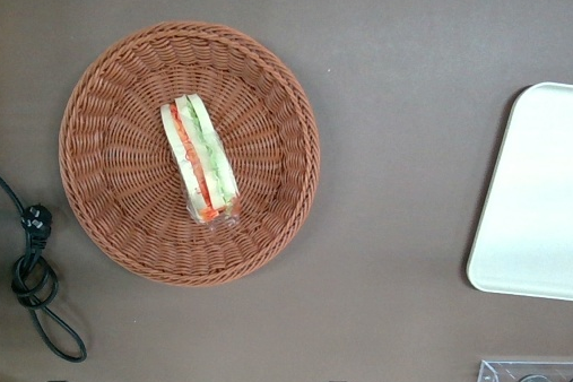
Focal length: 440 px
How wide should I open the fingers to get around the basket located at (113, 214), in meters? Approximately 0.290 meters
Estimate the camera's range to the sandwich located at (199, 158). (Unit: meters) Approximately 0.452 meters
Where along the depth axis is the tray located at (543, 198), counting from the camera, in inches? Approximately 21.8 inches
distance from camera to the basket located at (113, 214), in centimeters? Approximately 54.1 centimeters
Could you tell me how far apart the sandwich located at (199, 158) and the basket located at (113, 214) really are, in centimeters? Approximately 15.3 centimeters
